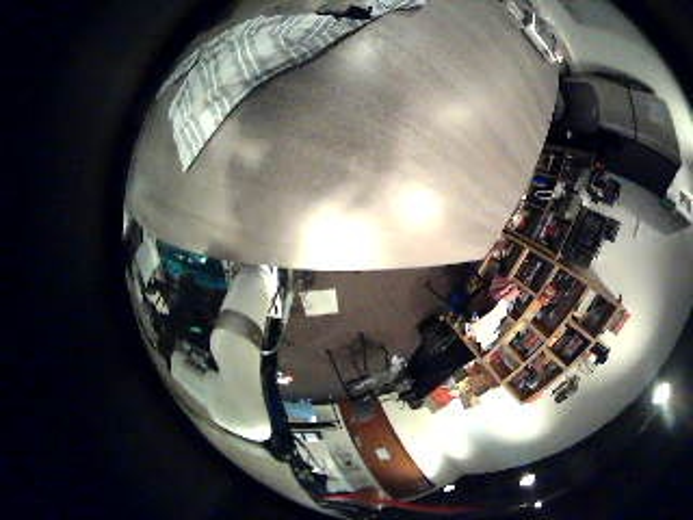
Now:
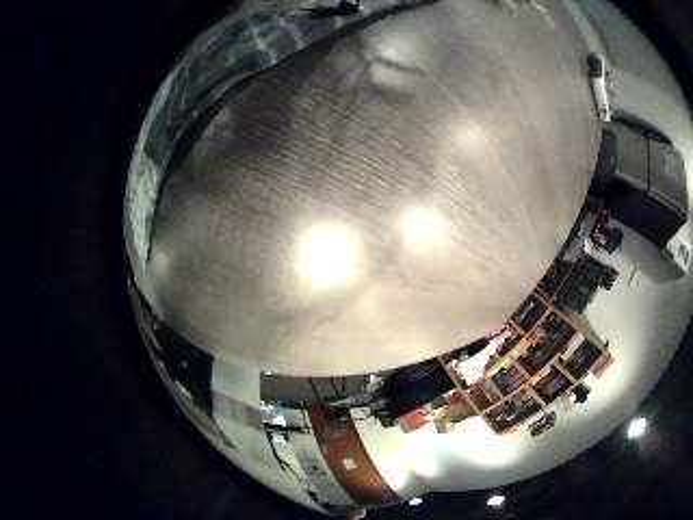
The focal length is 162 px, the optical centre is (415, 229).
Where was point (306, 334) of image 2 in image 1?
[304, 204]
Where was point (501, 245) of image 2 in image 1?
[432, 146]
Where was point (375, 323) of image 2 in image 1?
[348, 196]
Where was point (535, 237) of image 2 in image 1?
[475, 148]
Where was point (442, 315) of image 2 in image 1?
[401, 202]
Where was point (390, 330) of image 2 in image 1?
[361, 207]
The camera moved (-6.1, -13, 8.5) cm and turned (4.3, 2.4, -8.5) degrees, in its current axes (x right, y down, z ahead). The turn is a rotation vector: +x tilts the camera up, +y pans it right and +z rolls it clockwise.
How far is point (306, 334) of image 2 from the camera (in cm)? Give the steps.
In image 1: (304, 204)
Lens distortion: too large to triangulate
Estimated depth ≈ 10.3 cm
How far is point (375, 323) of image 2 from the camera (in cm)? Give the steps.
In image 1: (348, 196)
Lens distortion: too large to triangulate
Estimated depth ≈ 13.2 cm
